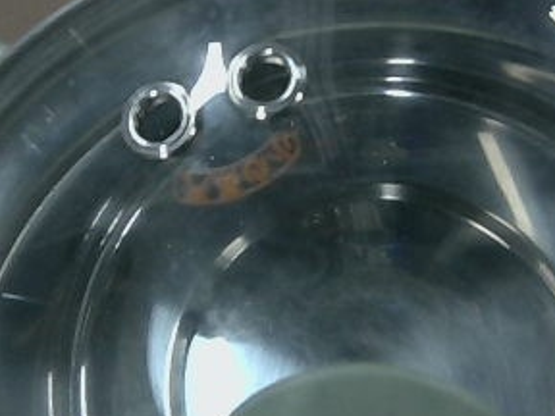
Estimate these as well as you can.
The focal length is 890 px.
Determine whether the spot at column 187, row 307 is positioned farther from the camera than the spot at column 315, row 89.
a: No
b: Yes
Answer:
b
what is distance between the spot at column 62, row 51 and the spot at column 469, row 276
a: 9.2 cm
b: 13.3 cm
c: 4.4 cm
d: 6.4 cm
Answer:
b
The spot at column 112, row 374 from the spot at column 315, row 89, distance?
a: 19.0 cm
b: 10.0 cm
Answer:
b
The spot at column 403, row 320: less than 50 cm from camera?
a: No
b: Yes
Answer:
b
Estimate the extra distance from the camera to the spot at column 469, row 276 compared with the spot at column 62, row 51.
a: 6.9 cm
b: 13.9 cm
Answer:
a
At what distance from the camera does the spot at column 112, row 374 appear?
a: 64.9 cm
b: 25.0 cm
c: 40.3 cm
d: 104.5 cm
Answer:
b
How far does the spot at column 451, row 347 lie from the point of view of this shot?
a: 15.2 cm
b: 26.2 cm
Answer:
b
